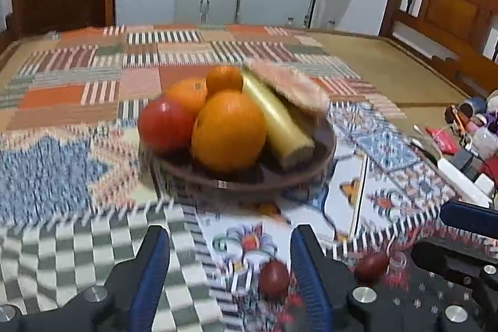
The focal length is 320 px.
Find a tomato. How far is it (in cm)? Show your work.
Position in the image: (167, 125)
Edge pixels: (144, 108), (188, 147)
Apparent size = √((188 − 144)² + (147 − 108)²) = 59 px
True size ≈ 4.9 cm
Depth = focal length × true size / apparent size = 320 × 4.9 / 59 = 26.6 cm
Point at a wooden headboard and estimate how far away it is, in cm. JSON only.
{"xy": [492, 25], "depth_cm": 98.1}
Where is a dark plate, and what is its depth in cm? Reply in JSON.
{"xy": [314, 166], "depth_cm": 27.9}
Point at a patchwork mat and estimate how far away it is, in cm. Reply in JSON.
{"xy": [137, 77], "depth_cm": 86.3}
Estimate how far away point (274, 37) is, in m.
1.289
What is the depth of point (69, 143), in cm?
31.4
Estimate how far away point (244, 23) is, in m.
2.206
